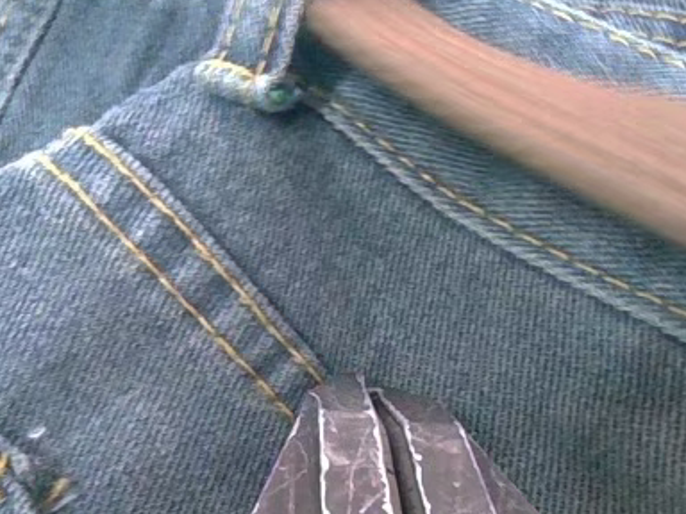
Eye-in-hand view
How far does the spot at (324,438) lie from the point of view of this shot? Roughly is fine. -> around 7 cm
Camera distance of the spot at (195,265)? Roughly is fine. -> around 10 cm
I'm wondering how far the spot at (20,200) is from the spot at (563,163). Roughly is fine. -> around 8 cm
